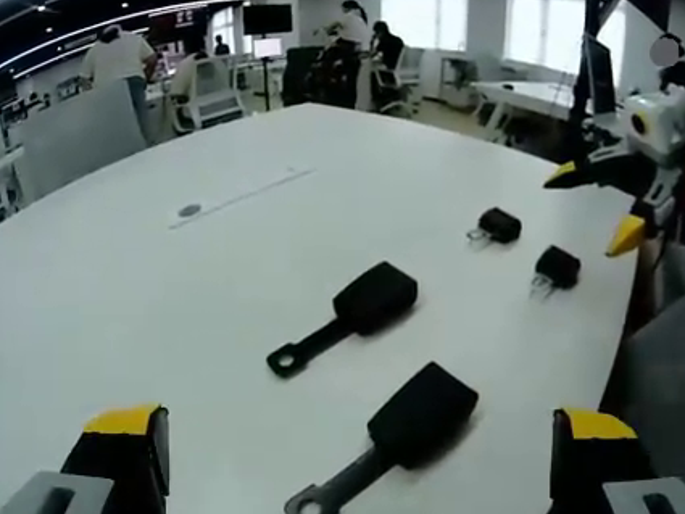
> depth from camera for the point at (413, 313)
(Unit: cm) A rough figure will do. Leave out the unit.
33
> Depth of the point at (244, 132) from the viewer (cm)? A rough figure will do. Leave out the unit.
90
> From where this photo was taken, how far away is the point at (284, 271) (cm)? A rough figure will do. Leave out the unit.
39
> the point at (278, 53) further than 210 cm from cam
yes
